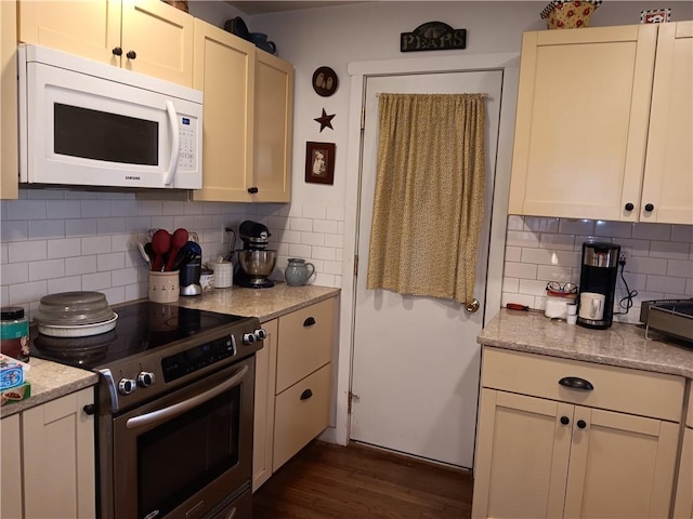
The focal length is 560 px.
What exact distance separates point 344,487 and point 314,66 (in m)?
2.26

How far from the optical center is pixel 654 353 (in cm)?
212

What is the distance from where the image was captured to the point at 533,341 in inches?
87.0

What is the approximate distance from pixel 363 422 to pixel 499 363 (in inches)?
49.1

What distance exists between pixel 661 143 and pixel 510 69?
2.67ft

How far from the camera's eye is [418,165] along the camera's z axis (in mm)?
2904

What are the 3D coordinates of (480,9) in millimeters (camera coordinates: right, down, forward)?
(659, -1235, 2754)

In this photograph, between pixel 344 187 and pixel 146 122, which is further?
pixel 344 187

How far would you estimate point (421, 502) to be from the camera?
270cm

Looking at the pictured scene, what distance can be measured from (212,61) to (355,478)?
216cm

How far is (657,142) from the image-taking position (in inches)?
87.6

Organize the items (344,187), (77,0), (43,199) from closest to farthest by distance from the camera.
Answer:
(77,0) < (43,199) < (344,187)

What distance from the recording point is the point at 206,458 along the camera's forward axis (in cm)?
210

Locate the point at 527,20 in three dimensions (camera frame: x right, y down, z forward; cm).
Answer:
(87, -115, 267)

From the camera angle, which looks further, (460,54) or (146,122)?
(460,54)

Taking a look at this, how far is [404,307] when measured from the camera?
120 inches

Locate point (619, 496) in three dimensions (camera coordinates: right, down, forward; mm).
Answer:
(1036, 900, 2117)

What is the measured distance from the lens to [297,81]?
319 cm

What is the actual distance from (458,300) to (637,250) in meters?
0.86

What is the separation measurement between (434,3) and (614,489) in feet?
7.75

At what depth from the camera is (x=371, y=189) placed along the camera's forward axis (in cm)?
307

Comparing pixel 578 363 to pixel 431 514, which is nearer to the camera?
pixel 578 363

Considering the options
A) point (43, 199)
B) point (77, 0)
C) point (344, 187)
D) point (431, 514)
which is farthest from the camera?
point (344, 187)
